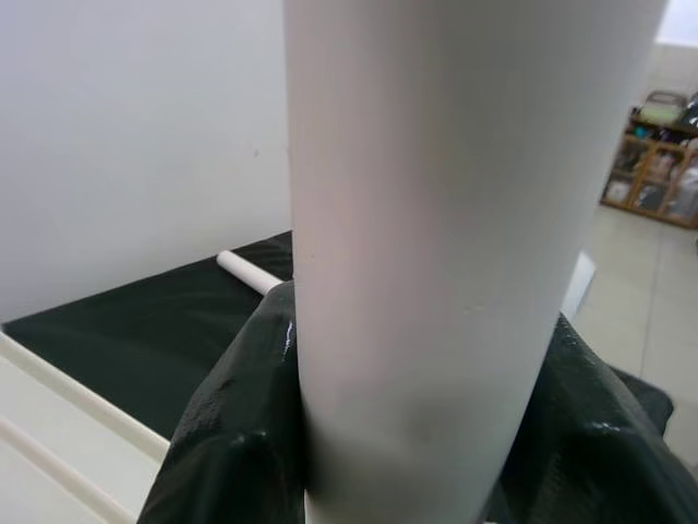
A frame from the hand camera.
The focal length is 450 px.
Estimate depth: the surface at (591, 376). Measure in cm. Answer: 6.0
Need to know if the surface at (310, 466) is further from the camera than the surface at (537, 55). Answer yes or no. Answer: yes
What is the depth value of the surface at (288, 402)? Measure in cm. Answer: 5.9
Can you tell how far the surface at (464, 178) is from the camera? Measure in cm. Answer: 5.3
